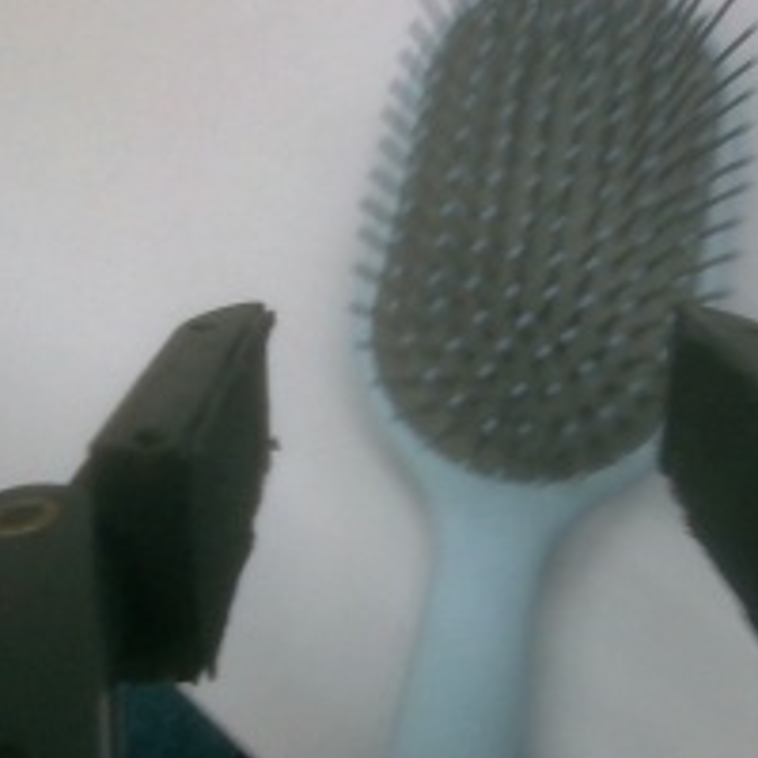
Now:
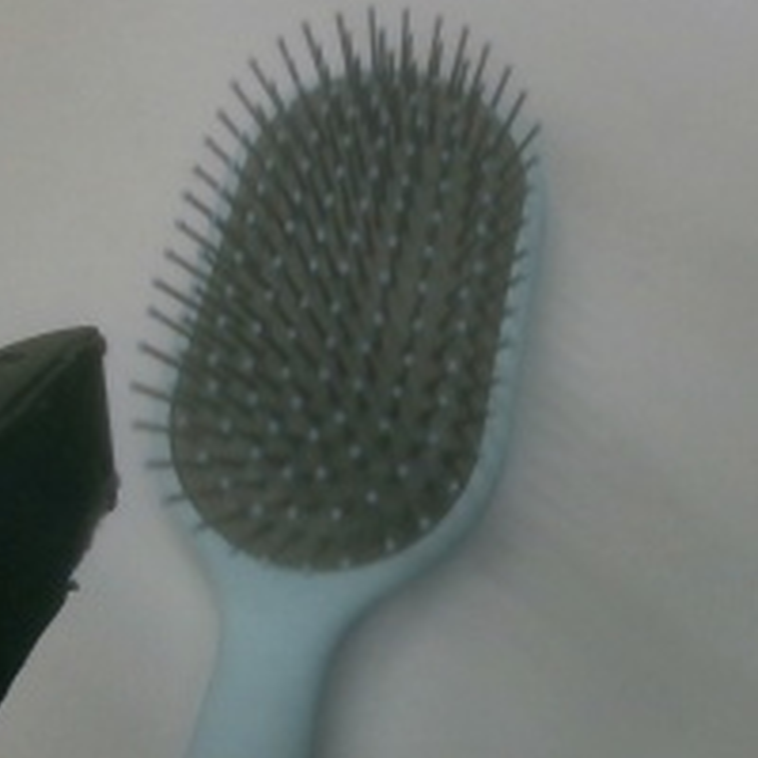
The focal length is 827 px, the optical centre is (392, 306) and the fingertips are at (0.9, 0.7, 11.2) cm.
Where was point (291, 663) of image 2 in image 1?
[509, 572]
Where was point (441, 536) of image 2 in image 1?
[643, 453]
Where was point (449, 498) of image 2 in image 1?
[652, 420]
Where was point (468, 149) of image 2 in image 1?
[676, 54]
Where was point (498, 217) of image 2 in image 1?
[708, 126]
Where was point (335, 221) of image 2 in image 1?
[547, 135]
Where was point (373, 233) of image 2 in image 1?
[584, 145]
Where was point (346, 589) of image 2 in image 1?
[562, 502]
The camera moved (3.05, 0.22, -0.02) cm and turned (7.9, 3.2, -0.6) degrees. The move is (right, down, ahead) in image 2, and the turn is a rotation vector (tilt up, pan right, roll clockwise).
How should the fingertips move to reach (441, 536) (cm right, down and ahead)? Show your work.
Same point in image 1: (643, 453)
Lens distortion: small
With the camera's turn undone = (643, 453) rotated by (-7.9, -3.2, 0.6) degrees = (599, 574)
Parallax in x = 599 - 441 = 158 px
Pixels from centre = 599 - 392 = 207 px
Depth = (focal length * move right - pixels from centre * move ahead) / parallax = (827 * 3.05 - 207 * (-0.02)) / 158 = (2522.35 - (-4.14)) / 158 = 2526.49 / 158 = 16.0 cm
Right of the camera = (x - centre x) * depth / focal length = (441 - 392) * 16.0 / 827 = 0.9 cm
Down from the camera = (y - centre y) * depth / focal length = (536 - 306) * 16.0 / 827 = 4.4 cm
From the fingertips = (right, down, depth) - fingertips = (0.9, 4.4, 16.0) - (0.9, 0.7, 11.2) = (0.0, 3.7, 4.8) cm
Between the fingers? no
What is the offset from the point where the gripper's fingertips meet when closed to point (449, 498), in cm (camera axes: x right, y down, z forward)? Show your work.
Same point in image 1: (652, 420)
Lens distortion: small
With the camera's turn undone = (652, 420) rotated by (-7.9, -3.2, 0.6) degrees = (607, 539)
Parallax in x = 607 - 449 = 158 px
Pixels from centre = 607 - 392 = 215 px
Depth = (focal length * move right - pixels from centre * move ahead) / parallax = (827 * 3.05 - 215 * (-0.02)) / 158 = (2522.35 - (-4.3)) / 158 = 2526.65 / 158 = 16.0 cm
Right of the camera = (x - centre x) * depth / focal length = (449 - 392) * 16.0 / 827 = 1.1 cm
Down from the camera = (y - centre y) * depth / focal length = (498 - 306) * 16.0 / 827 = 3.7 cm
From the fingertips = (right, down, depth) - fingertips = (1.1, 3.7, 16.0) - (0.9, 0.7, 11.2) = (0.2, 3.0, 4.8) cm
Between the fingers? no
